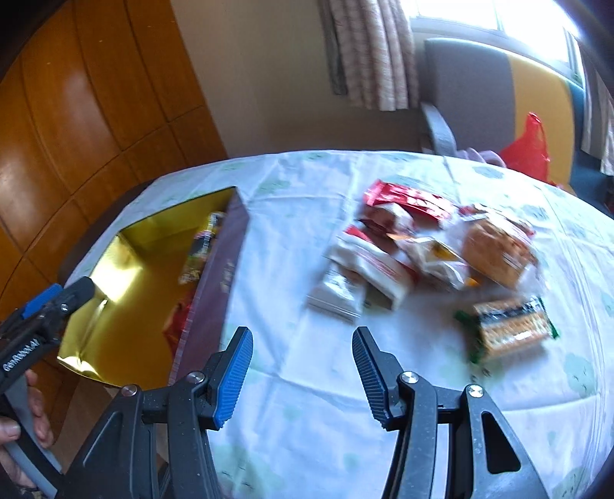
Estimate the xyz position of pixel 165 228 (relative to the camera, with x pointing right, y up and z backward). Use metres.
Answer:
(-0.238, 0.068, -0.357)

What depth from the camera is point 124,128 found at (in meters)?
0.85

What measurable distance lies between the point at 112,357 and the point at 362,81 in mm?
1182

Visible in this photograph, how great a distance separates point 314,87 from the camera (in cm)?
105.3

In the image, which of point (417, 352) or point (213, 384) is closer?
point (213, 384)

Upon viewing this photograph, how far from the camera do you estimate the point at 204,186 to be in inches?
18.71

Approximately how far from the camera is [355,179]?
35.0 centimetres

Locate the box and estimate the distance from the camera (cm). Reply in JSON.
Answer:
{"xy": [127, 276], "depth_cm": 33.3}

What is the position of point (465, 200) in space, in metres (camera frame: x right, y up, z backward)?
(0.235, 0.096, -0.271)

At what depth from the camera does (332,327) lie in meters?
0.20

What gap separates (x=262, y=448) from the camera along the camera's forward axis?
0.450 feet

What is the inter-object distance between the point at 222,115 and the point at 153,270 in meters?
1.59

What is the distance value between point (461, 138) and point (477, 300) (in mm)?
939

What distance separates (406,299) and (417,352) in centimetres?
5.3

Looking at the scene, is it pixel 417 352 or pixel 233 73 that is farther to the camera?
pixel 233 73

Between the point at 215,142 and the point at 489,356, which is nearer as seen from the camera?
the point at 489,356

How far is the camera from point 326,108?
113.3 centimetres

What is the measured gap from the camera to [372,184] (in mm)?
334

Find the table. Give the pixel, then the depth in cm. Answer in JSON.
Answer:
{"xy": [307, 403], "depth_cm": 15.7}
